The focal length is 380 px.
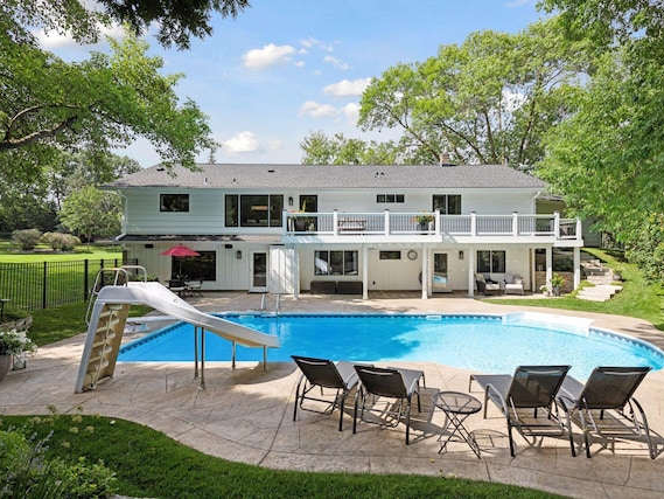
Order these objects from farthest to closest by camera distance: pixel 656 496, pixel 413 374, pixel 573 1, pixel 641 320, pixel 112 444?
1. pixel 641 320
2. pixel 573 1
3. pixel 413 374
4. pixel 112 444
5. pixel 656 496

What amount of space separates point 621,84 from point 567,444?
8.15 metres

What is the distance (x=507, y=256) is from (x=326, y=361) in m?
16.7

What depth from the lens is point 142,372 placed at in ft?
24.9

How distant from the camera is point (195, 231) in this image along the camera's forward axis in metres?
19.3

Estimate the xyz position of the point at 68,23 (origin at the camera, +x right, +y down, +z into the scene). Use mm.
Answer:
(-7919, -6782, 11812)

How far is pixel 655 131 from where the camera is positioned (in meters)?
6.47

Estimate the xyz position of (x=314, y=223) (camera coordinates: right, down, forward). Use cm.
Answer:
(-81, -123, 1838)

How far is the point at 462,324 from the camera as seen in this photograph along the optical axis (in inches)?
524

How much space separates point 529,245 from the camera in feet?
58.8

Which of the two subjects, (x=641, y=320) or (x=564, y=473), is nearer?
(x=564, y=473)

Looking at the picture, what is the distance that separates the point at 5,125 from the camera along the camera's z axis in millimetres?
13392

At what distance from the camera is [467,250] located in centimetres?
1913

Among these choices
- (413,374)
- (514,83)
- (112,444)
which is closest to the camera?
(112,444)

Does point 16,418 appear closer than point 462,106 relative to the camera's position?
Yes

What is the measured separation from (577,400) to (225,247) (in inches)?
666

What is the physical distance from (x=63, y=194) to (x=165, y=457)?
7723 cm

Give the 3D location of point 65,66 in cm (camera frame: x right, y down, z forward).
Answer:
(-865, -598, 1280)

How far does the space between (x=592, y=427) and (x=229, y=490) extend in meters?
4.54

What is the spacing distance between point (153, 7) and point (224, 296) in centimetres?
1508

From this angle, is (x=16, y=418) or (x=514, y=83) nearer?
(x=16, y=418)

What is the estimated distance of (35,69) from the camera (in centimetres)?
1148

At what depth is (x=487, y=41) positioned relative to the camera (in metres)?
29.5
